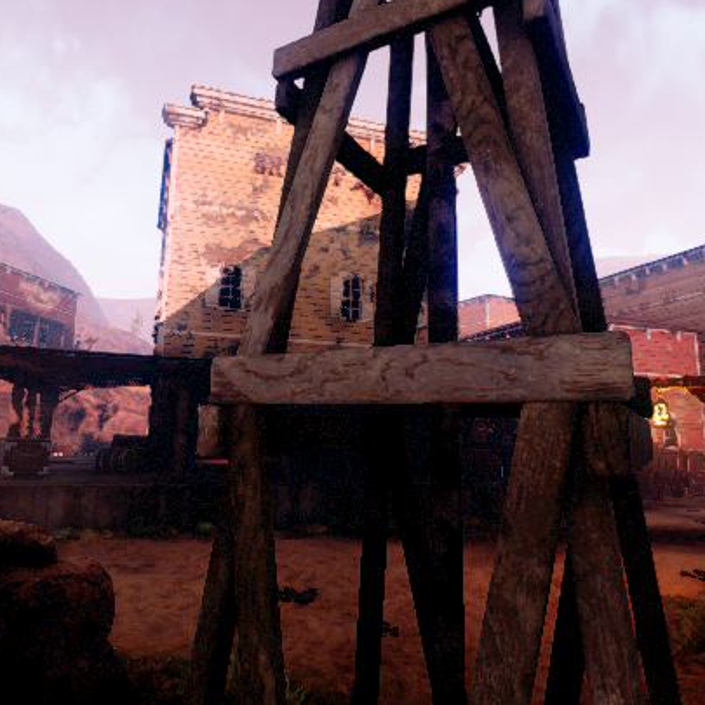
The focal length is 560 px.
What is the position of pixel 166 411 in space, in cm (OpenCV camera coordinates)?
(-541, 169, 1593)

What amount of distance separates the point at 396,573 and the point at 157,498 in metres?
5.77

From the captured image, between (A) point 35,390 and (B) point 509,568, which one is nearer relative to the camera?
(B) point 509,568

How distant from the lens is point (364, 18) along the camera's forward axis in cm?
216

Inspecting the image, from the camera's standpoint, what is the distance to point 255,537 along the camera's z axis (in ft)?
6.36

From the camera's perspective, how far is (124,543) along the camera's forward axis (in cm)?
1052

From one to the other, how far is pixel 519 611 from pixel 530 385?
0.59 metres

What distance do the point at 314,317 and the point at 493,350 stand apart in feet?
53.8

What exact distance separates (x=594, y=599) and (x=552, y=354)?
2.07 feet

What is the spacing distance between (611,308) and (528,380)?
110ft

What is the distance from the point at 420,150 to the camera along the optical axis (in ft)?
10.5

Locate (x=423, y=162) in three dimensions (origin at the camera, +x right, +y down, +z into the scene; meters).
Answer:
(0.41, -1.10, 3.19)

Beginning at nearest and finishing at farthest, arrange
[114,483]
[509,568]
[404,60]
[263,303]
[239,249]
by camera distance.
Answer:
[509,568] < [263,303] < [404,60] < [114,483] < [239,249]

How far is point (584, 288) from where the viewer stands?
2.63 meters

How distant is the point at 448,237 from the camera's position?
245cm

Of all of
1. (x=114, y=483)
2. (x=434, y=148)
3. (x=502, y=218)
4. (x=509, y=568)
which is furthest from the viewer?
(x=114, y=483)

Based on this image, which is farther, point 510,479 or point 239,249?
point 239,249

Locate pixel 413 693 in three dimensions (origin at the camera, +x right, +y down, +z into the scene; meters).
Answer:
(0.51, 2.91, 4.92)

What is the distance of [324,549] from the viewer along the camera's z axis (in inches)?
418

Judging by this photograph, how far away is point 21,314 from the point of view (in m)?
43.8

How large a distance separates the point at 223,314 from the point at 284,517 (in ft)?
22.3

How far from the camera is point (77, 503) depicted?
11404mm

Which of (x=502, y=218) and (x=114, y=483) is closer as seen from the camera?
(x=502, y=218)
